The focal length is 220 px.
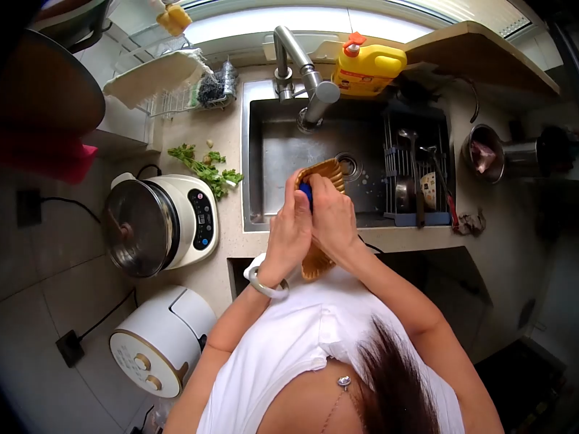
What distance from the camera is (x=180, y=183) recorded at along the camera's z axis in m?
0.545

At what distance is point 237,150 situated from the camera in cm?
58.8

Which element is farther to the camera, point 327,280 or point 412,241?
point 412,241

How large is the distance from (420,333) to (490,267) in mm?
705

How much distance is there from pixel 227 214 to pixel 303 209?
1.205 feet

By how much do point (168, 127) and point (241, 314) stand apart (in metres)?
0.587

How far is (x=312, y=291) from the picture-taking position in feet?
1.178

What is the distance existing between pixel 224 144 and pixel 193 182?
13.9 centimetres

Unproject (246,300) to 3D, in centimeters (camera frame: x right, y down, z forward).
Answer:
(-6.8, 12.9, 32.4)

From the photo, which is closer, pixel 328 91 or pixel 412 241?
pixel 328 91

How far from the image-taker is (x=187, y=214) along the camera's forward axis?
0.540 m

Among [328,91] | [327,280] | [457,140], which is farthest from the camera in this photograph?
[457,140]

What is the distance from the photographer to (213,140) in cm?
58.4

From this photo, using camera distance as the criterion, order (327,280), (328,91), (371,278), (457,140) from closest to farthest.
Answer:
(328,91), (371,278), (327,280), (457,140)

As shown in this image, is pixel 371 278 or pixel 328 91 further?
pixel 371 278

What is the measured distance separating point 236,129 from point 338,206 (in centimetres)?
42.6

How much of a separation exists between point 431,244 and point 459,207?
16.8 cm

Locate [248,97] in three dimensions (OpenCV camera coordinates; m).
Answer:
(-0.121, -0.347, 0.571)

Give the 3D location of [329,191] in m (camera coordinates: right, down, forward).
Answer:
(0.057, -0.037, 0.313)

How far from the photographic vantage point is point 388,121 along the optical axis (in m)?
0.601

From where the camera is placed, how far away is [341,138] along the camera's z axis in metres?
0.928

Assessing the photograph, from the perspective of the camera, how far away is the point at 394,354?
0.179 metres

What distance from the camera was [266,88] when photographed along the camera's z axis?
1.867ft
